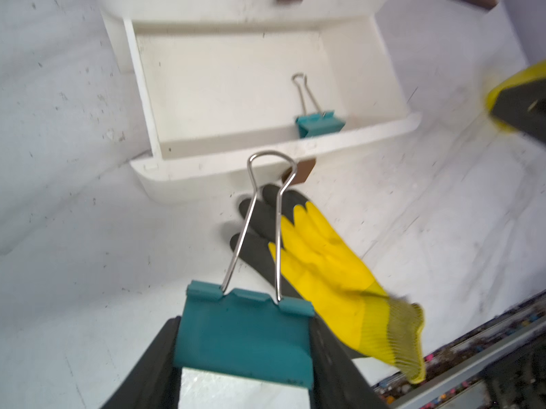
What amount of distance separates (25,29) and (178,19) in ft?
0.561

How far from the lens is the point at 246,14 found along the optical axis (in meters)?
0.181

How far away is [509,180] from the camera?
1.362 ft

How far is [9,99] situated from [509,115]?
37.2 centimetres

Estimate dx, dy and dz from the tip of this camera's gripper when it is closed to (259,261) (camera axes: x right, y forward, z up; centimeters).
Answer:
(-0.2, 10.6, 0.3)

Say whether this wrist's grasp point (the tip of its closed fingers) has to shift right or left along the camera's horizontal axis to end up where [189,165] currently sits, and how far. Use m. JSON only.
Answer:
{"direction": "left", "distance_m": 0.048}

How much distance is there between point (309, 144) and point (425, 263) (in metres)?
0.235

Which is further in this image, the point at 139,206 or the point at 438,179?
the point at 438,179

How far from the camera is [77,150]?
191 millimetres

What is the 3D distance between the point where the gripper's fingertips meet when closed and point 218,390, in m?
0.152

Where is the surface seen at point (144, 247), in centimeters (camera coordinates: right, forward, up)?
(-11.8, 19.8, -3.7)

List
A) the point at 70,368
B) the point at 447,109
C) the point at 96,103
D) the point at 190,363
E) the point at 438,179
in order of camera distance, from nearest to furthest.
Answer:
1. the point at 190,363
2. the point at 70,368
3. the point at 96,103
4. the point at 438,179
5. the point at 447,109

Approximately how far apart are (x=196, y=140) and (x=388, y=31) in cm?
36.1

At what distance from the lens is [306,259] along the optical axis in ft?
0.749

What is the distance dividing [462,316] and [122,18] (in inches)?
18.25

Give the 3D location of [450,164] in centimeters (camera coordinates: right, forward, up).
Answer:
(26.2, 37.2, 5.7)

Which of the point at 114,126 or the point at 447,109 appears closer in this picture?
the point at 114,126

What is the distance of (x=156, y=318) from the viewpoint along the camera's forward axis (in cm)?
19.1

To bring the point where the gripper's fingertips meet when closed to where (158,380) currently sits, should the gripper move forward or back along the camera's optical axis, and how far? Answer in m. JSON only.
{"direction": "back", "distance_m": 0.028}

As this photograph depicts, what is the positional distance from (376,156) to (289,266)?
200mm

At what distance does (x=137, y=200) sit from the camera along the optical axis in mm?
203

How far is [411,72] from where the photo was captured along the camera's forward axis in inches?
15.05

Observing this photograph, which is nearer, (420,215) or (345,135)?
(345,135)

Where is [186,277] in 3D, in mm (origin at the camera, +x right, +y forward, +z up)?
(-81, 207, -63)

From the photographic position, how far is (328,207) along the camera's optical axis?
0.279m

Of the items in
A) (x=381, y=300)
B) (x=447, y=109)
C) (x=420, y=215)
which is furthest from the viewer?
(x=447, y=109)

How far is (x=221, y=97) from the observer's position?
24.4cm
